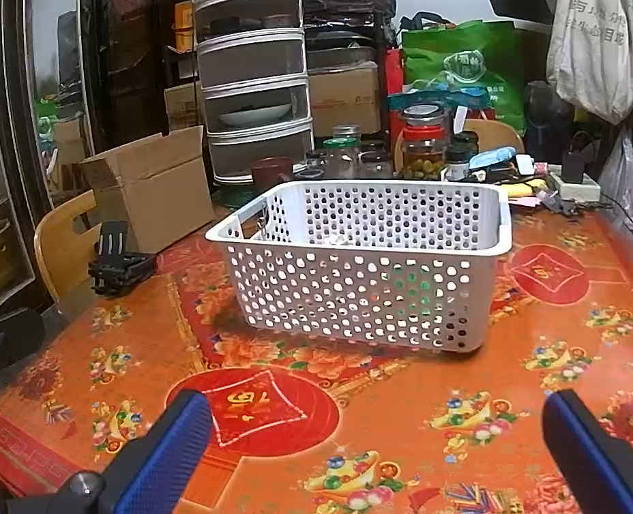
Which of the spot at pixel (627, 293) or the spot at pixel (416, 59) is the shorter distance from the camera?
spot at pixel (627, 293)
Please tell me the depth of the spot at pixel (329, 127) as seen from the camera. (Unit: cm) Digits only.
123
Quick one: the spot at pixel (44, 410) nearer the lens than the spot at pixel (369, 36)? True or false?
true
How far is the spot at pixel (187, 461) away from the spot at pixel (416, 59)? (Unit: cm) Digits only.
137
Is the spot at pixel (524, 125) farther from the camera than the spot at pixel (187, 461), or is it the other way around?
spot at pixel (524, 125)
